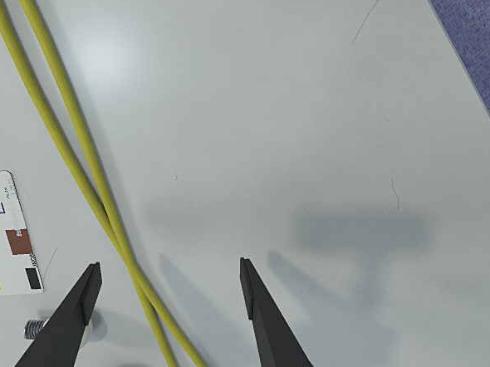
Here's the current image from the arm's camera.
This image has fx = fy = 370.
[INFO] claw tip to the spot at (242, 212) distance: 2.7 in
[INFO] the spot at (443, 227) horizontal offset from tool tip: right by 6.4 in
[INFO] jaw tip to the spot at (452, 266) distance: 7.4 in
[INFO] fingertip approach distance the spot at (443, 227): 2.1 in
